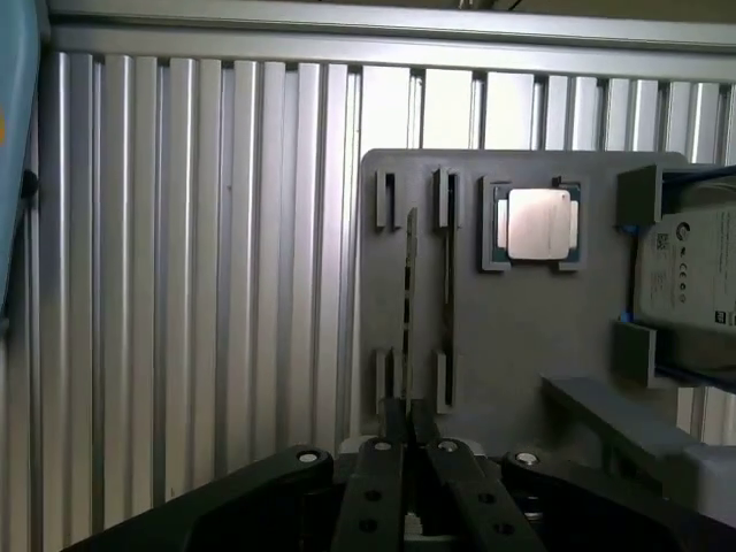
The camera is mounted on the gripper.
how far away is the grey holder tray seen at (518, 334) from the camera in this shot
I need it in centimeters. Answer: Its depth is about 28.5 cm.
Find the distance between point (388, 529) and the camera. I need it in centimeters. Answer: Roughly 7.4 cm from the viewpoint.
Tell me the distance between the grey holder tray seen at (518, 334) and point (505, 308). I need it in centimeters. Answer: Roughly 1.8 cm.
